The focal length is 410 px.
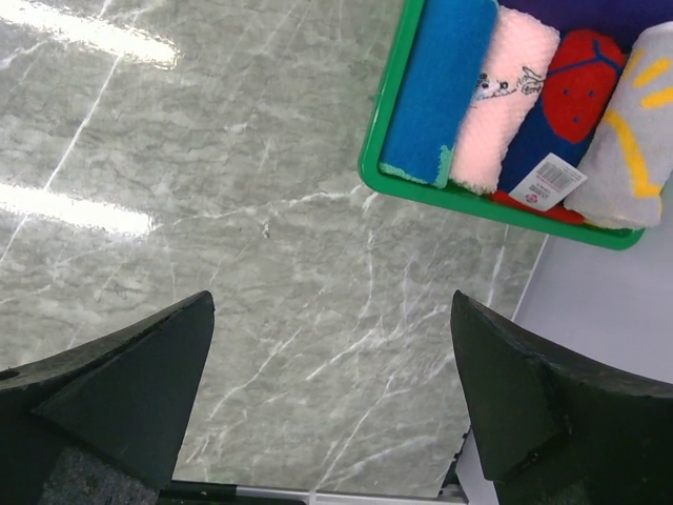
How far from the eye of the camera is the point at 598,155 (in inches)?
11.38

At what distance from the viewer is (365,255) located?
0.373 metres

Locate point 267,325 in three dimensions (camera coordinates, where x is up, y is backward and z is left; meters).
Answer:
(-0.069, -0.379, 0.071)

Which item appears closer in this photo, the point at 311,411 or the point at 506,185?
the point at 506,185

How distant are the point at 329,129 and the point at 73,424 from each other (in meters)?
0.292

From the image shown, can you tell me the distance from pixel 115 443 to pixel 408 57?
0.870 feet

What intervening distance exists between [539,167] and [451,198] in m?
0.065

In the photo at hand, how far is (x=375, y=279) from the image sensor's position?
382 millimetres

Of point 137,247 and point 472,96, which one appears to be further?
point 137,247

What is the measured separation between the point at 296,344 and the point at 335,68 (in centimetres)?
24.3

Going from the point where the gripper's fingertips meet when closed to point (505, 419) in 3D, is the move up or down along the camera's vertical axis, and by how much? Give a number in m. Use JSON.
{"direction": "down", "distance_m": 0.022}

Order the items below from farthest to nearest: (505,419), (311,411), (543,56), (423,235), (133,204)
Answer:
(311,411) > (423,235) > (133,204) > (543,56) > (505,419)

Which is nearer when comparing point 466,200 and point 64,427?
point 64,427

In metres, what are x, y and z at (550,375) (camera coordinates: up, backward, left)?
(-0.024, -0.078, -0.039)

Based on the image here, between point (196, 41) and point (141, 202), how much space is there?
12.9 centimetres

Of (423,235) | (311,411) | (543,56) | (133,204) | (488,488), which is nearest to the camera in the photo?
(543,56)

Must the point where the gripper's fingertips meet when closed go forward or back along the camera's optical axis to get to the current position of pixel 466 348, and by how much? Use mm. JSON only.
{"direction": "back", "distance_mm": 20}

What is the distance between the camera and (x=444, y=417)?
44.8 cm

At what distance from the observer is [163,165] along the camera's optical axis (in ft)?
1.055

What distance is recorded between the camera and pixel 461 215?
0.376 m

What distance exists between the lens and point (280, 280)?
1.206 feet

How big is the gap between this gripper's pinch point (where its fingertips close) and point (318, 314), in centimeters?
23.9

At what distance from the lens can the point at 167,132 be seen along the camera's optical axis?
31.5 centimetres

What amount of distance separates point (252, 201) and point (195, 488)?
1.016 feet

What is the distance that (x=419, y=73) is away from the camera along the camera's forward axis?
0.895ft

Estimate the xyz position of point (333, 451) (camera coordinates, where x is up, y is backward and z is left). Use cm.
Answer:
(-21.5, -43.9, 1.2)

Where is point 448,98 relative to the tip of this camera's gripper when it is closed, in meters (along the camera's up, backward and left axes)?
(0.121, -0.129, -0.076)
